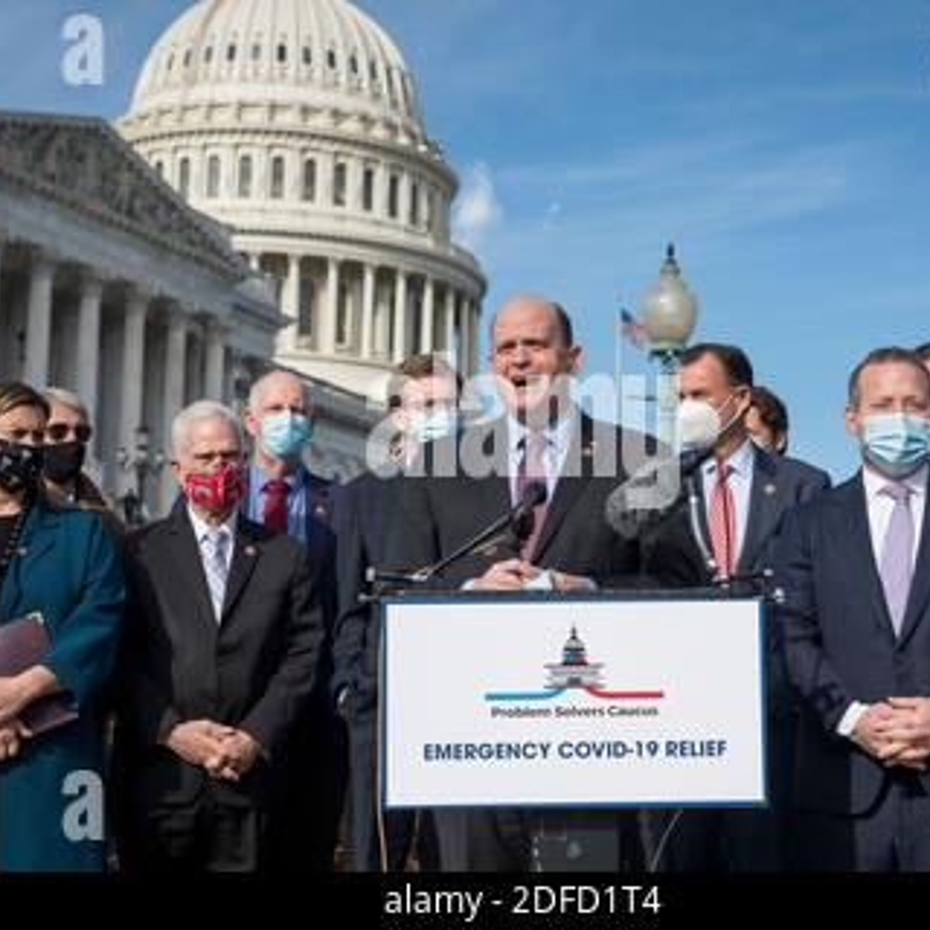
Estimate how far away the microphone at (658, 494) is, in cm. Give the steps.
Edges: (614, 530), (709, 450)
Actual size parallel to the image plane ≈ 38.7 cm
Size in pixels = sqrt((709 - 614)^2 + (530 - 450)^2) = 124 px
Focal length ≈ 1780 px
Distance = focal length * actual size / size in pixels = 1780 * 38.7 / 124 = 555.5 cm
